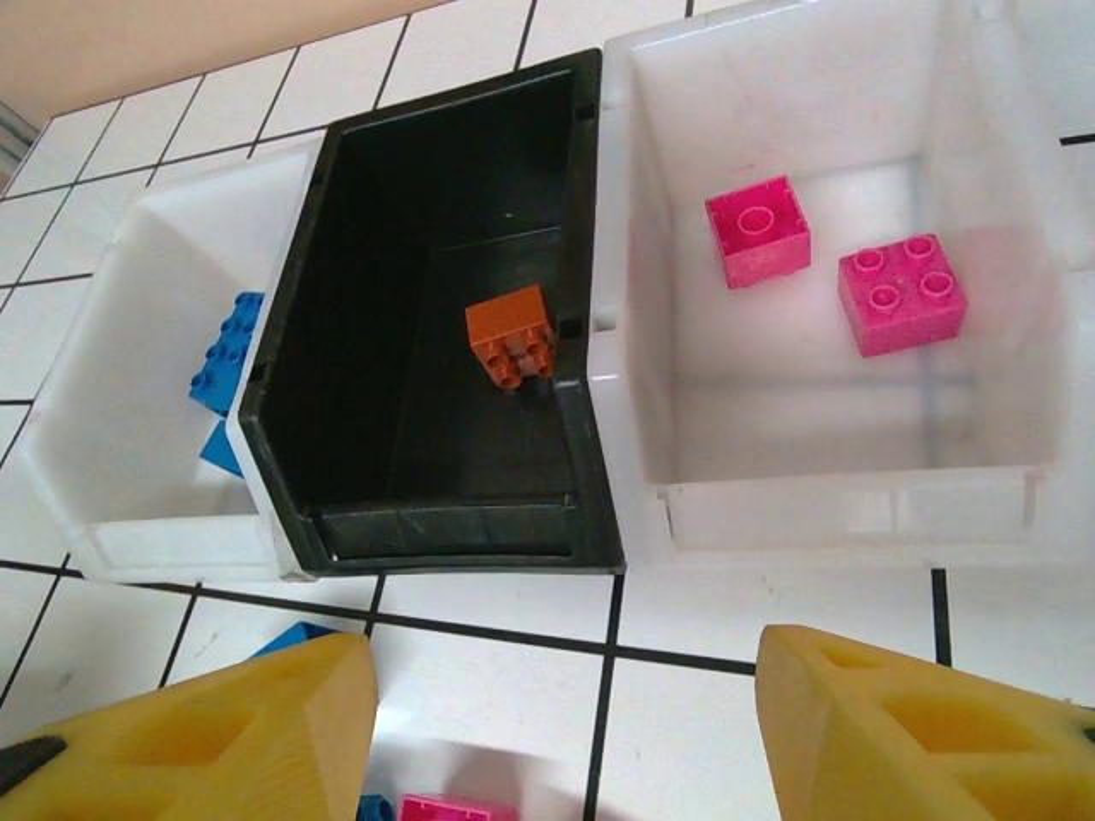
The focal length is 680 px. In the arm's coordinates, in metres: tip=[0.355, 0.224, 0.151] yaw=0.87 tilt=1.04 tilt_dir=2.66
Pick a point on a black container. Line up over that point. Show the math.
Black container: pixel (450, 200)
Spot straight below the gripper: (726, 747)
Error right in the picture ≈ -0.083 m
Error up in the picture ≈ 0.223 m
Picture right, in the arm's axes = (cos(yaw), sin(yaw)) = (cos(0.87), sin(0.87)) = (0.645, 0.764)
Picture up, in the arm's axes = (-sin(yaw), cos(yaw)) = (-0.764, 0.645)
Move = error right × picture right + error up × picture up = -0.083 × (0.645, 0.764) + 0.223 × (-0.764, 0.645) = (-0.224, 0.080) m
New position = tip + move = (0.355, 0.224) + (-0.224, 0.080) = (0.131, 0.304) m
Distance to move = √((-0.224)² + 0.080²) = 0.238 m
Already lined up (within 0.02 m)? 0.238 ≥ 0.02, so no
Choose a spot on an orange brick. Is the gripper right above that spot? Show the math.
Orange brick: pixel (510, 337)
Spot straight below the gripper: (726, 747)
Error right in the picture ≈ -0.053 m
Error up in the picture ≈ 0.141 m
Picture right, in the arm's axes = (cos(yaw), sin(yaw)) = (cos(0.87), sin(0.87)) = (0.645, 0.764)
Picture up, in the arm's axes = (-sin(yaw), cos(yaw)) = (-0.764, 0.645)
Move = error right × picture right + error up × picture up = -0.053 × (0.645, 0.764) + 0.141 × (-0.764, 0.645) = (-0.142, 0.050) m
New position = tip + move = (0.355, 0.224) + (-0.142, 0.050) = (0.213, 0.274) m
Distance to move = √((-0.142)² + 0.050²) = 0.151 m
Lined up (within 0.02 m)? 0.151 ≥ 0.02, so no
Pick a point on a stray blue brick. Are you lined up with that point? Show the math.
Stray blue brick: pixel (218, 454)
Spot straight below the gripper: (726, 747)
Error right in the picture ≈ -0.195 m
Error up in the picture ≈ 0.121 m
Picture right, in the arm's axes = (cos(yaw), sin(yaw)) = (cos(0.87), sin(0.87)) = (0.645, 0.764)
Picture up, in the arm's axes = (-sin(yaw), cos(yaw)) = (-0.764, 0.645)
Move = error right × picture right + error up × picture up = -0.195 × (0.645, 0.764) + 0.121 × (-0.764, 0.645) = (-0.218, -0.071) m
New position = tip + move = (0.355, 0.224) + (-0.218, -0.071) = (0.137, 0.153) m
Distance to move = √((-0.218)² + (-0.071)²) = 0.229 m
Lined up (within 0.02 m)? 0.229 ≥ 0.02, so no
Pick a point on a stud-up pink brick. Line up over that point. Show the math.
Stud-up pink brick: pixel (902, 298)
Spot straight below the gripper: (726, 747)
Error right in the picture ≈ 0.081 m
Error up in the picture ≈ 0.129 m
Picture right, in the arm's axes = (cos(yaw), sin(yaw)) = (cos(0.87), sin(0.87)) = (0.645, 0.764)
Picture up, in the arm's axes = (-sin(yaw), cos(yaw)) = (-0.764, 0.645)
Move = error right × picture right + error up × picture up = 0.081 × (0.645, 0.764) + 0.129 × (-0.764, 0.645) = (-0.046, 0.145) m
New position = tip + move = (0.355, 0.224) + (-0.046, 0.145) = (0.309, 0.369) m
Distance to move = √((-0.046)² + 0.145²) = 0.152 m
Already lined up (within 0.02 m)? 0.152 ≥ 0.02, so no
